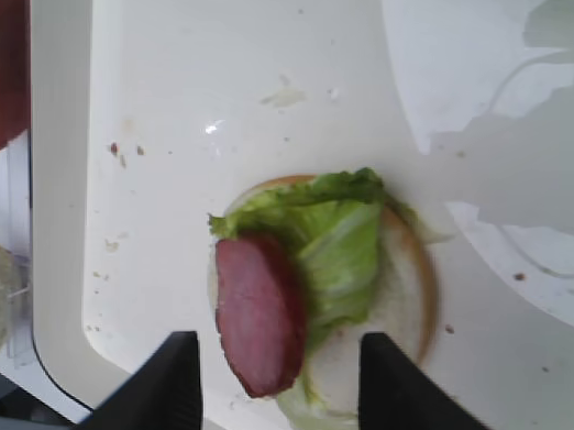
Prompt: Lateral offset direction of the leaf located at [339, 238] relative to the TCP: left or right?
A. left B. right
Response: B.

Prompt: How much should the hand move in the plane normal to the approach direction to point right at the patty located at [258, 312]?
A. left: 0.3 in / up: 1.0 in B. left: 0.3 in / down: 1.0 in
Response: B.

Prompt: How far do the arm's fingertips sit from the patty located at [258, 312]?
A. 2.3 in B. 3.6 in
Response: A.

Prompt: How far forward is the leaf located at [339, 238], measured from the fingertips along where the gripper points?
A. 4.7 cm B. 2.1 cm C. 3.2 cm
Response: A.

